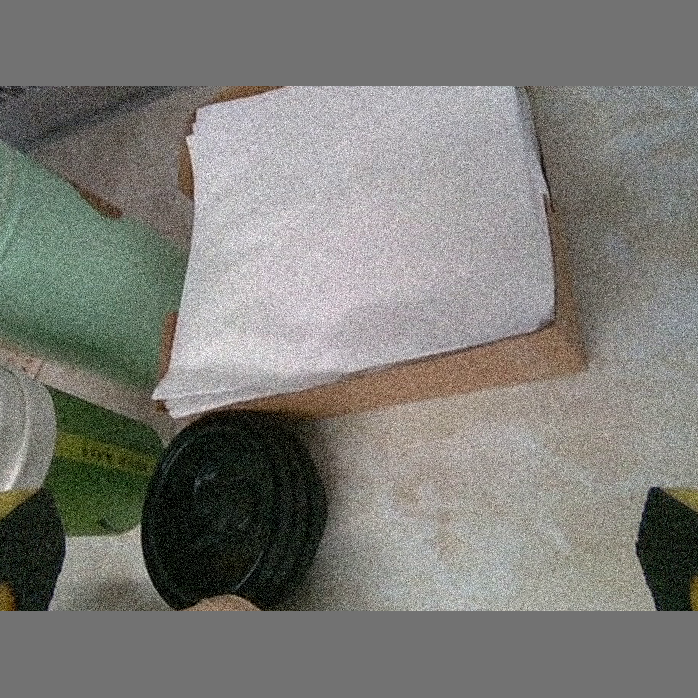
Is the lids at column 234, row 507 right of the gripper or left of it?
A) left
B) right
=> A) left
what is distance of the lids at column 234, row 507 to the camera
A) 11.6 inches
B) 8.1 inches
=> A) 11.6 inches
